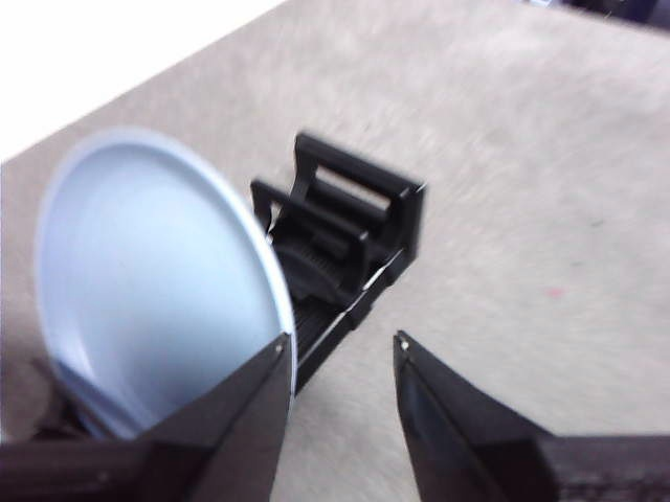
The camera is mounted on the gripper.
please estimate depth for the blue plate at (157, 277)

27.6 centimetres

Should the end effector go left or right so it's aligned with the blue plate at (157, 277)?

left

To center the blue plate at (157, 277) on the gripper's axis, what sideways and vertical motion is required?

10.7 centimetres left / 3.9 centimetres down

